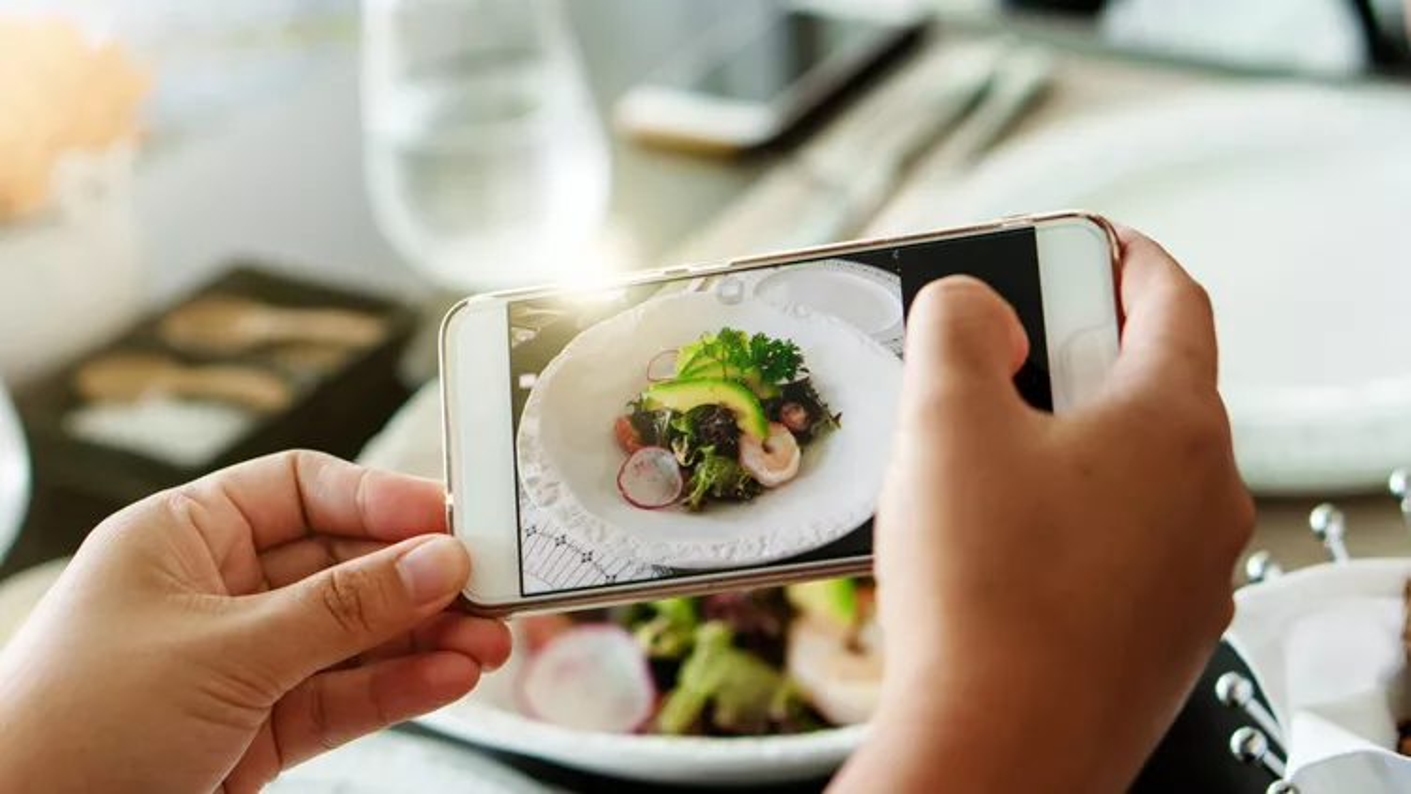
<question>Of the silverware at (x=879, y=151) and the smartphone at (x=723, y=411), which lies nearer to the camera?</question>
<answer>The smartphone.</answer>
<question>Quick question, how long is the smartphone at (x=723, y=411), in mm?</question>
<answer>148 millimeters.</answer>
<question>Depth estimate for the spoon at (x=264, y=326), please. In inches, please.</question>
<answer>25.5 inches.</answer>
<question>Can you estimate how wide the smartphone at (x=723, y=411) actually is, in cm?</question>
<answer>7.0 centimeters.</answer>
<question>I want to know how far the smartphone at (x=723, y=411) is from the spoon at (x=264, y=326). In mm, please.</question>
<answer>262 millimeters.</answer>
